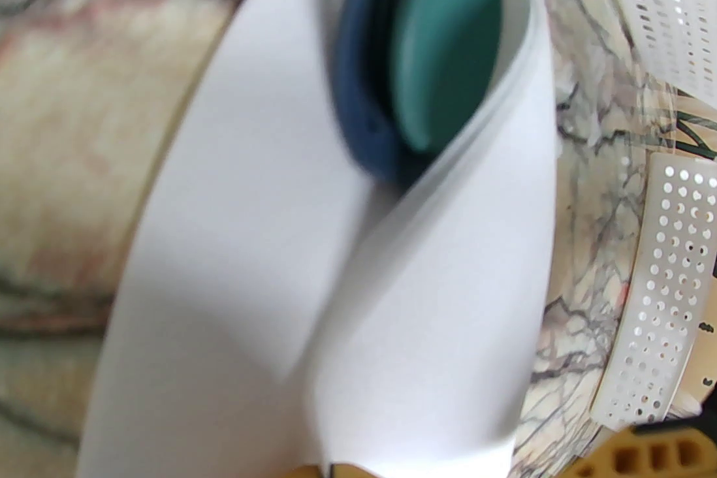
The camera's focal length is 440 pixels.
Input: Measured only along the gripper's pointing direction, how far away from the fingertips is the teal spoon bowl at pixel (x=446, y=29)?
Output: 0.8 in
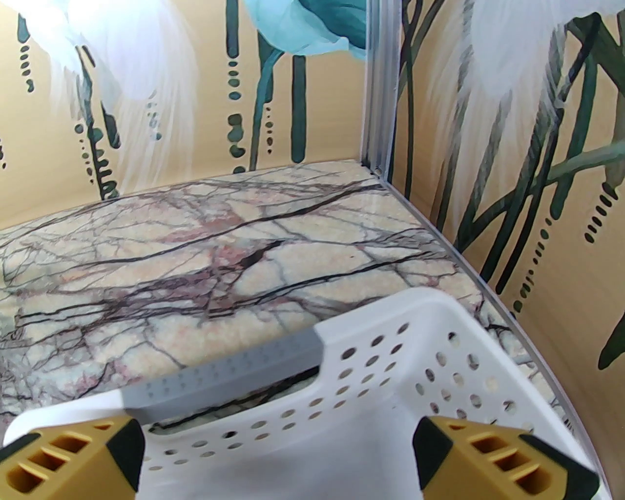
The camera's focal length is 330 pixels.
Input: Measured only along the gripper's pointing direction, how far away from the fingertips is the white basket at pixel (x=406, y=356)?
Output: 2.3 in
